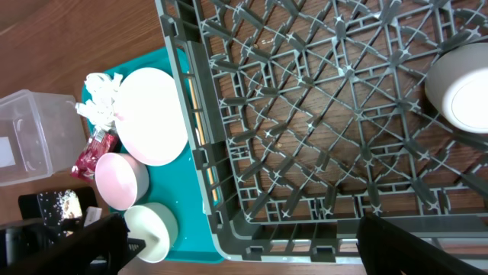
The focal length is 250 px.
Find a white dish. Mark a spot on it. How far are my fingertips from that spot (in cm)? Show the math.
Where the fingertips would meet: pixel (241, 227), depth ≈ 9.5 cm
White dish: pixel (149, 121), depth ≈ 48.0 cm
Ahead = object depth − fingertip depth = 48.0 − 9.5 = 38.5 cm
Right of the fingertips ≈ -17.8 cm
Down from the fingertips ≈ -6.3 cm
Distance = √(ahead² + right² + down²) = √(38.5² + (-17.8)² + (-6.3)²) = 42.9 cm
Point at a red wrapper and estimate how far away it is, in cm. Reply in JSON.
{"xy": [102, 140], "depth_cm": 51.4}
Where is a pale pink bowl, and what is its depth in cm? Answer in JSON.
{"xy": [120, 173], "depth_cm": 49.2}
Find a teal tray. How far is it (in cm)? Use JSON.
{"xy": [173, 191], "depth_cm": 49.7}
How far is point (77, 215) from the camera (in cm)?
61.5
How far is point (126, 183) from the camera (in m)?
0.490
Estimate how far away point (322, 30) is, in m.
0.339
